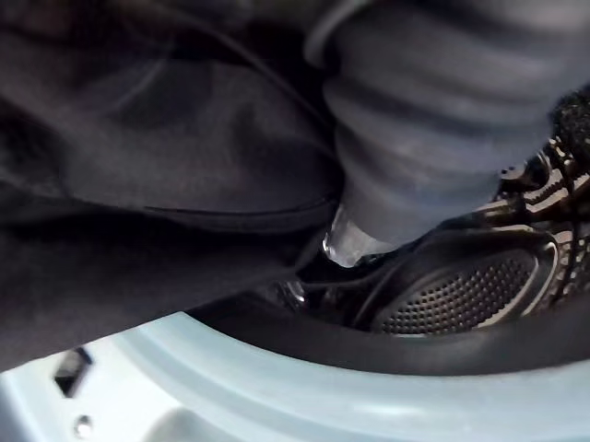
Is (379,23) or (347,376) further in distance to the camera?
(347,376)

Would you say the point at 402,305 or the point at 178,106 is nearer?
the point at 178,106

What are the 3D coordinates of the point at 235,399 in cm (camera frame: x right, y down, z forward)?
(-2.2, 5.6, 9.1)

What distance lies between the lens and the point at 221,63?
60mm

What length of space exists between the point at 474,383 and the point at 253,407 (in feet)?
0.213

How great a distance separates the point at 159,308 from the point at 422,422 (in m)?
0.078

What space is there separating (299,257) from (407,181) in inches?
1.54

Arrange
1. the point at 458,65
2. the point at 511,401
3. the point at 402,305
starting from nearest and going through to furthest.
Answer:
the point at 458,65 < the point at 511,401 < the point at 402,305

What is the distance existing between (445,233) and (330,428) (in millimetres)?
83

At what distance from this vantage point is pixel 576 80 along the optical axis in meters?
0.047

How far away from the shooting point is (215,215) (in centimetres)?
7.7

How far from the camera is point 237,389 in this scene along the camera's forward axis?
0.297 feet

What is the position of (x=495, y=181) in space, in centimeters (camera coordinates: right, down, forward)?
(4.4, -1.1, 6.2)

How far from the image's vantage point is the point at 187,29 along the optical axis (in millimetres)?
57

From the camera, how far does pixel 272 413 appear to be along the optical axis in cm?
8.7

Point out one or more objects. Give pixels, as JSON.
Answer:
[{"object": "washing machine", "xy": [230, 392]}]

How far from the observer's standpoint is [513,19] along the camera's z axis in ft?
0.145

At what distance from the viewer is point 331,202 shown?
79 millimetres
